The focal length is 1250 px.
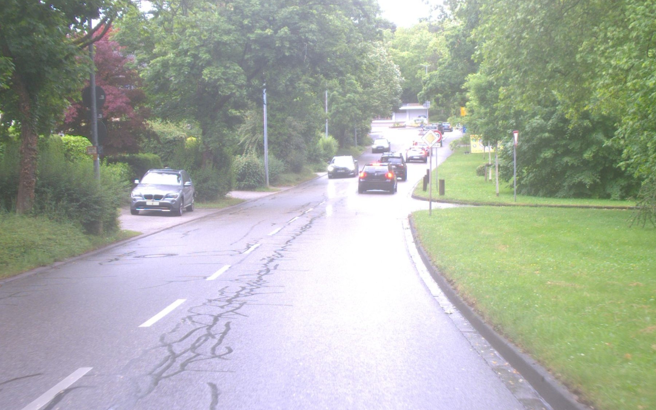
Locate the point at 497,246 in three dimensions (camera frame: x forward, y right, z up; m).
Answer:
(25.48, 3.46, -0.84)

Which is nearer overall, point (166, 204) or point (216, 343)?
point (216, 343)

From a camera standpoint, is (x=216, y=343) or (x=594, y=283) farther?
(x=594, y=283)

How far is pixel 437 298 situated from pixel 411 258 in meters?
7.41

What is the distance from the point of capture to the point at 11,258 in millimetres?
23011

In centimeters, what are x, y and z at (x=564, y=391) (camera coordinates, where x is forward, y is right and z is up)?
(875, 165, -129)

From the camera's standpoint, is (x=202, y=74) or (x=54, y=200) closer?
(x=54, y=200)

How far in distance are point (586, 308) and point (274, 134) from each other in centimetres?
6098

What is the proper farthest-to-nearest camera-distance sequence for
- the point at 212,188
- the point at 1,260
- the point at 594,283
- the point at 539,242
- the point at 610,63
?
the point at 212,188
the point at 610,63
the point at 539,242
the point at 1,260
the point at 594,283

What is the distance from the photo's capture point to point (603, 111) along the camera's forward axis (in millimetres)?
46512

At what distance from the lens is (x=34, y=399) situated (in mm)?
8865

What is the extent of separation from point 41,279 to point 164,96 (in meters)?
32.2

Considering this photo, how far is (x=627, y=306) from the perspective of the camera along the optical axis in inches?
521

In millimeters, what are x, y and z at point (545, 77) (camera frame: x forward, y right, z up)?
(37109, 6459, 3764)

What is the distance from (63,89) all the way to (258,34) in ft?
67.8

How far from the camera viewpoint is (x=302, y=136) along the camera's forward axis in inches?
2981

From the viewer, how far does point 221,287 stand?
1822cm

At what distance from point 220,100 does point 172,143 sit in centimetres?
281

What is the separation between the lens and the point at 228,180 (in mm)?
51020

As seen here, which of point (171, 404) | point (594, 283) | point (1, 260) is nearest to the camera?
point (171, 404)

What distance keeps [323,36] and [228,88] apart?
20.9 ft

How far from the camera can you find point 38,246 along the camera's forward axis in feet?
79.3

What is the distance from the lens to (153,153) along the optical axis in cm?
5243
